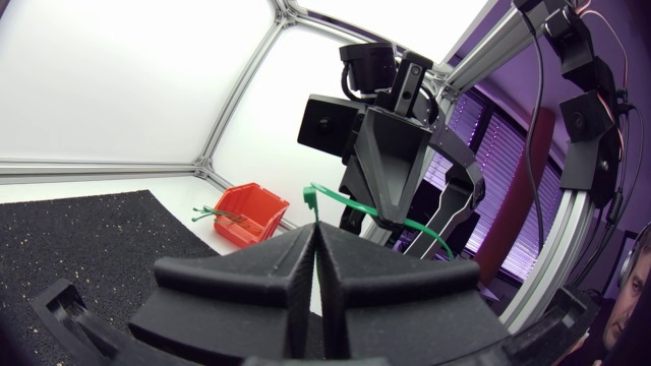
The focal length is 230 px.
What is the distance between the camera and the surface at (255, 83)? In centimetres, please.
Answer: 86.8 cm.
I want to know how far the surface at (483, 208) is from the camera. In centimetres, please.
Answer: 220.9 cm.
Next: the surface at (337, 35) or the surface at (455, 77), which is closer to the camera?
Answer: The surface at (455, 77).
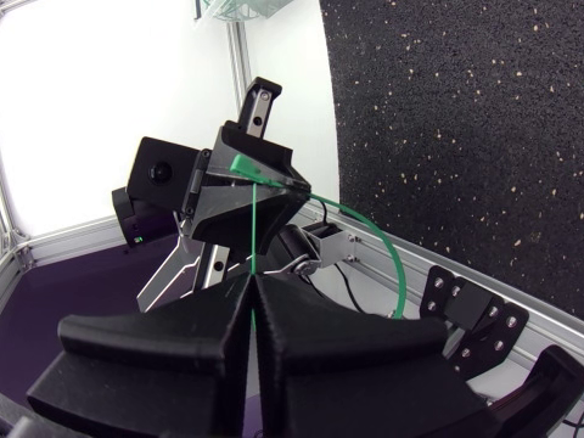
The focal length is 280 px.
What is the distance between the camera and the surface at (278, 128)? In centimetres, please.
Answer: 65.3 cm.
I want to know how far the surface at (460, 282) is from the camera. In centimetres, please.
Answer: 29.4 cm.
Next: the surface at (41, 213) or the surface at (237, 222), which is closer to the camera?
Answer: The surface at (237, 222).
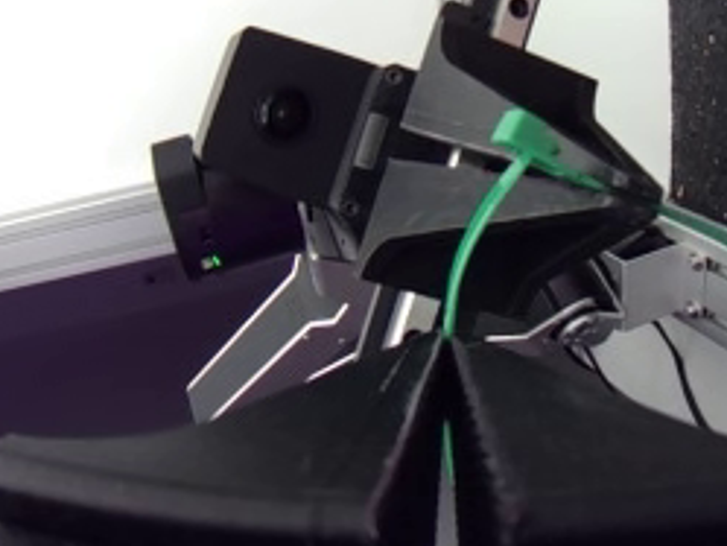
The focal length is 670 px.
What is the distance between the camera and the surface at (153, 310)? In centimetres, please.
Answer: 279.8 cm.
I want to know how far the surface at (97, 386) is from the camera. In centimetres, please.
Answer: 241.7 cm.
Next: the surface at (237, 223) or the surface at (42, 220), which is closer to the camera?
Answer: The surface at (237, 223).
